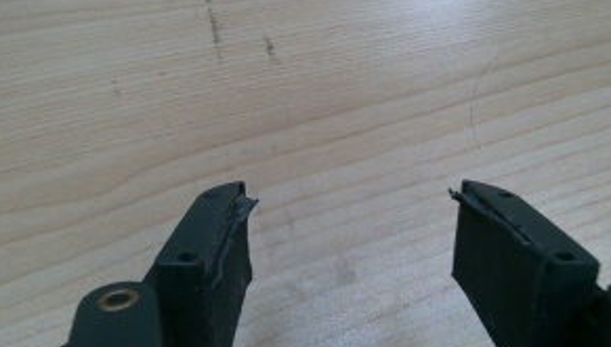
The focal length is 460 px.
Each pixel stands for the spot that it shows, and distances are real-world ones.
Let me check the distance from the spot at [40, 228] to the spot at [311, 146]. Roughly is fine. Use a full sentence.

Going straight from the spot at [40, 228] to the spot at [311, 146] covers 10 cm.

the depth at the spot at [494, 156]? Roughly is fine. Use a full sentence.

The spot at [494, 156] is at a depth of 16 cm.

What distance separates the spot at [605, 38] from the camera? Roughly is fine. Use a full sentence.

Along the camera's viewing axis, the spot at [605, 38] is 19 cm out.

